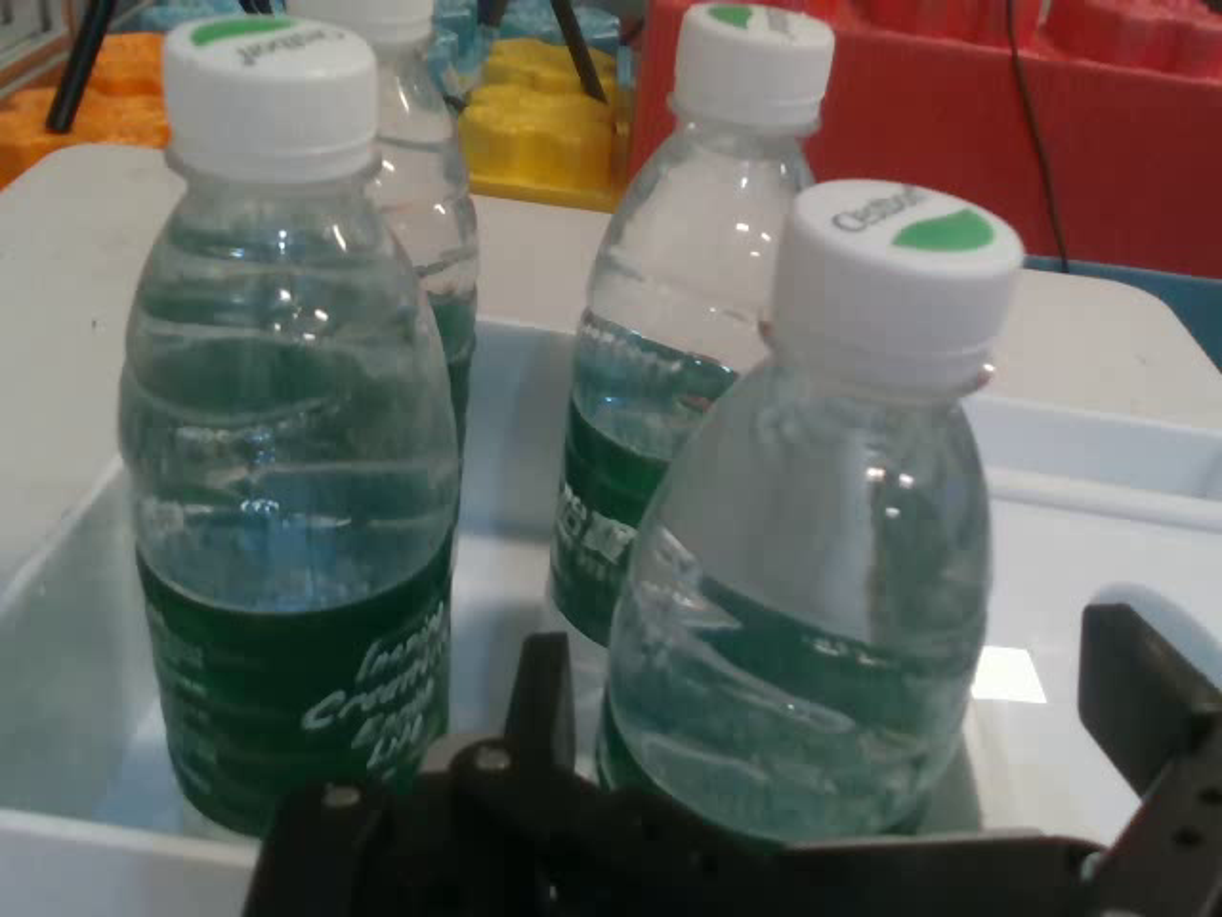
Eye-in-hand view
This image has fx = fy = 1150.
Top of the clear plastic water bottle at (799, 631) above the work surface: 18.9 cm
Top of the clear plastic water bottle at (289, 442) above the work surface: 18.9 cm
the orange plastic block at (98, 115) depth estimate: 78.5 cm
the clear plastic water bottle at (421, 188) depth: 26.1 cm
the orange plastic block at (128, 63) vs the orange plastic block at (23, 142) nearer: the orange plastic block at (23, 142)
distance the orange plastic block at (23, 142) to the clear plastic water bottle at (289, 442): 65.6 cm
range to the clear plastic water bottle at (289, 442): 19.1 cm
